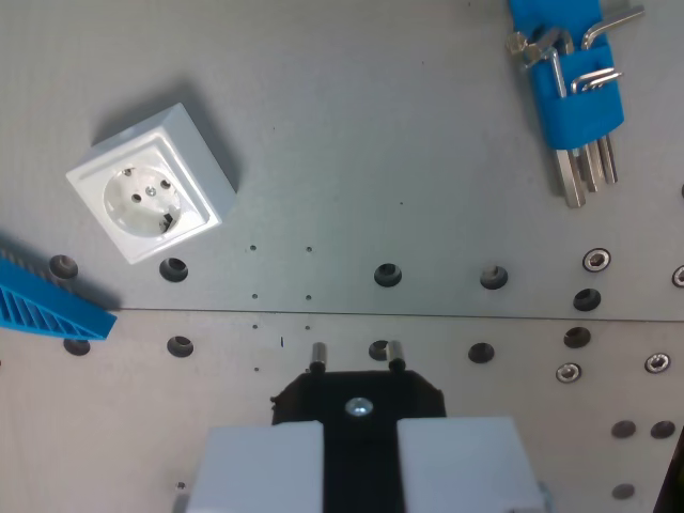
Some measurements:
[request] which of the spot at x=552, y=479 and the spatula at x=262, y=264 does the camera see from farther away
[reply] No spatula in view
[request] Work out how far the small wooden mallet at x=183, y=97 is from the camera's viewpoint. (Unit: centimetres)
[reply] Not in the image
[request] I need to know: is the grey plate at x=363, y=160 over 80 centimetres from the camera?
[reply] Nope
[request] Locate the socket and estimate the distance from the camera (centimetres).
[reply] x=153, y=198, 36.6 centimetres
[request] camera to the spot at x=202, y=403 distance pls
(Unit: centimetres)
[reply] About 47.3 centimetres
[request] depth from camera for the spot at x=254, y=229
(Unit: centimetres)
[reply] About 41.0 centimetres
